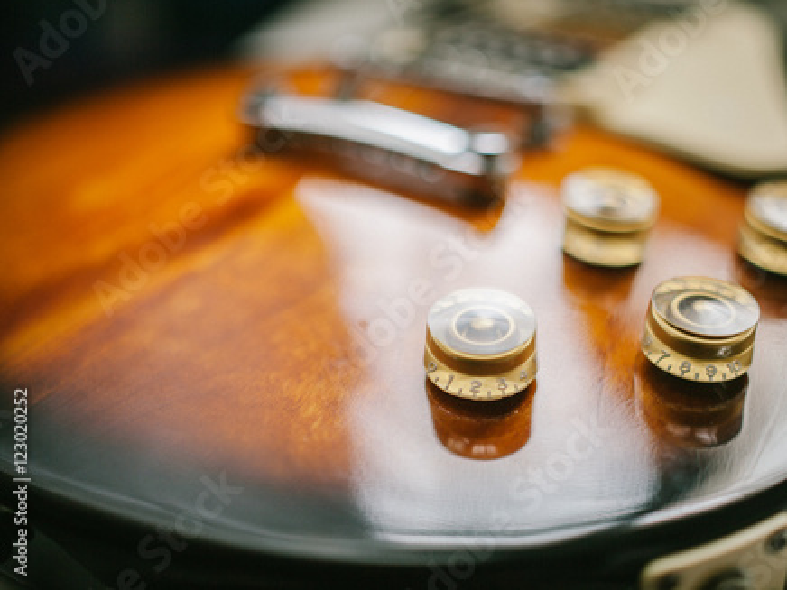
From the camera, how far is the knob numbering scale near (701, 329)? Round it.
Answer:
around 0.29 metres
From the camera, how far is the chrome hardware near (390, 145)? Round it.
Answer:
around 0.37 metres
Do you know how wide the knob numbering scale near (701, 329) is? Round it.
Answer:
around 0.03 metres
How big is the chrome hardware near (390, 145) along its longest side? Round it.
Answer:
around 0.09 metres
